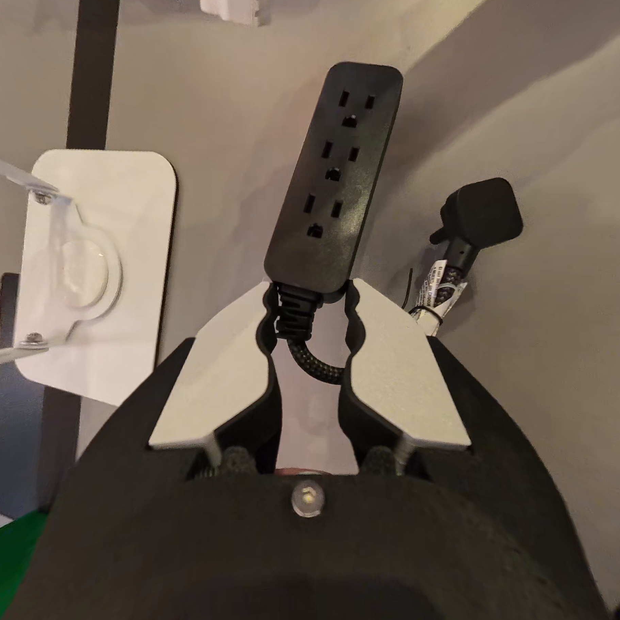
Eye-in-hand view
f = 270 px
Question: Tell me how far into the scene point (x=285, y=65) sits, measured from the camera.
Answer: The distance from the camera to point (x=285, y=65) is 21.1 centimeters.

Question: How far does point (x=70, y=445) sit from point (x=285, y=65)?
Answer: Measured in 3D, the distance from point (x=285, y=65) to point (x=70, y=445) is 39.1 centimeters.

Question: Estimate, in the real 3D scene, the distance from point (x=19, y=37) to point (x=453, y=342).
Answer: The segment joining point (x=19, y=37) and point (x=453, y=342) has a length of 49.9 centimeters.

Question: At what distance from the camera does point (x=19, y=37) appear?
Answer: From the viewpoint of this photo, point (x=19, y=37) is 27.5 centimeters away.

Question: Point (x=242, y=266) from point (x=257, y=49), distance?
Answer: The actual distance between point (x=242, y=266) and point (x=257, y=49) is close to 17.2 centimeters.

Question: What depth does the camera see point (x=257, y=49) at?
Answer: The camera depth at point (x=257, y=49) is 21.6 centimeters.

